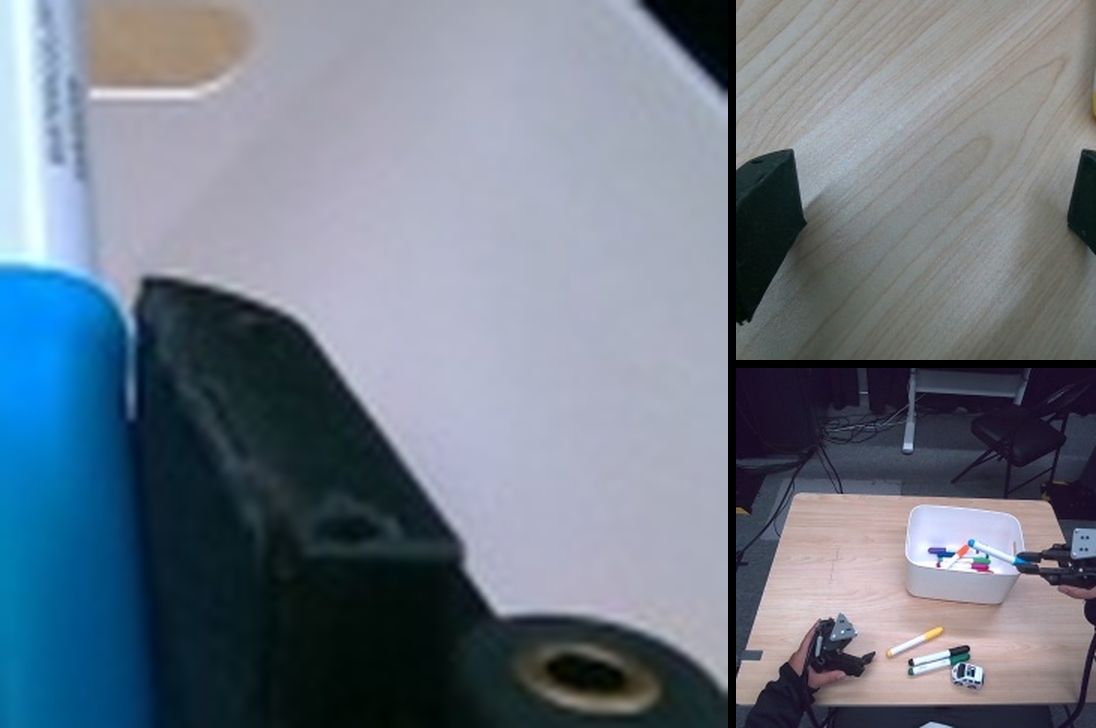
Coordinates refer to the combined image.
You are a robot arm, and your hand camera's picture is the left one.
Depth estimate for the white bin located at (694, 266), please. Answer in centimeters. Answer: 33.7
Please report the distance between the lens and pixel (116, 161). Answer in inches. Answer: 15.0
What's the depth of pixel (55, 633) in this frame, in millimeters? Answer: 87
